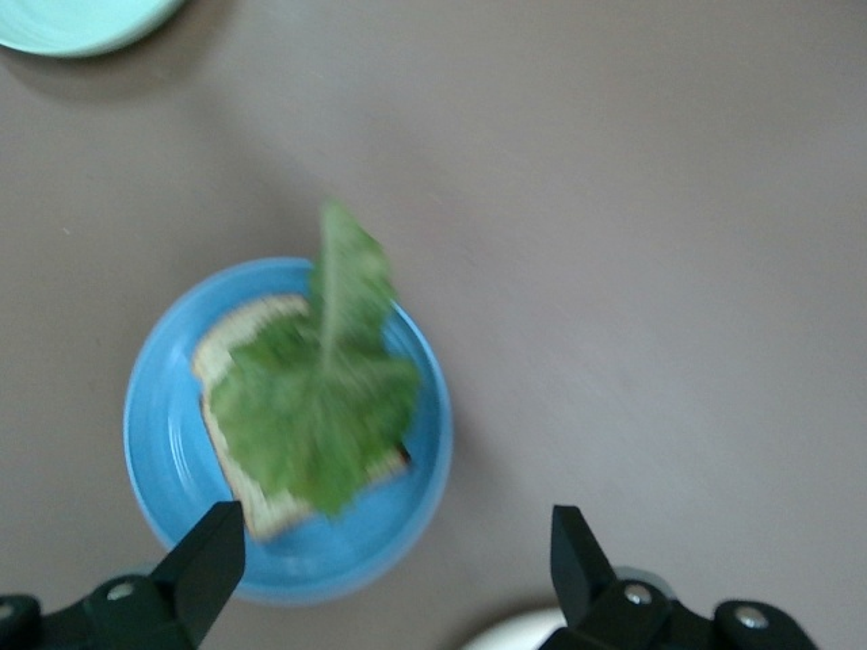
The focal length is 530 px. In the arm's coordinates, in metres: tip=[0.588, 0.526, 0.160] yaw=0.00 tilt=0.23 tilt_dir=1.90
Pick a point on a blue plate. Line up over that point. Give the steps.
Blue plate: at (156, 448)
Spot straight below the gripper: (434, 454)
Error right in the image ≈ -0.173 m
Error up in the image ≈ 0.002 m
Image right, in the arm's axes = (cos(yaw), sin(yaw)) = (cos(0.00), sin(0.00)) = (1.000, 0.000)
Image up, in the arm's axes = (-sin(yaw), cos(yaw)) = (0.000, 1.000)
Move = error right × image right + error up × image up = -0.173 × (1.000, 0.000) + 0.002 × (0.000, 1.000) = (-0.173, 0.002) m
Goal = tip + move = (0.588, 0.526) + (-0.173, 0.002) = (0.415, 0.528) m
Distance to move = √((-0.173)² + 0.002²) = 0.173 m
Already lined up (within 0.02 m)? 0.173 ≥ 0.02, so no
